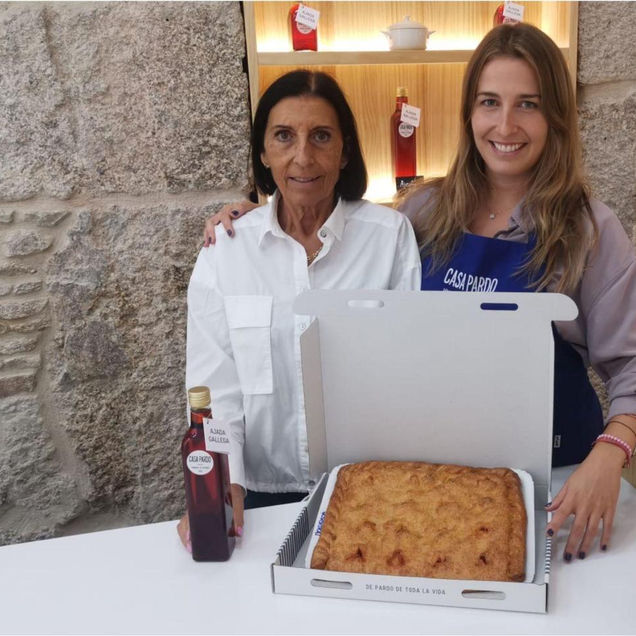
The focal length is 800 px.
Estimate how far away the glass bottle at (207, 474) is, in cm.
105.1
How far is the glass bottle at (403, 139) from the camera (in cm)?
228.1
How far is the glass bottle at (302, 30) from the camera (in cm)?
209.8
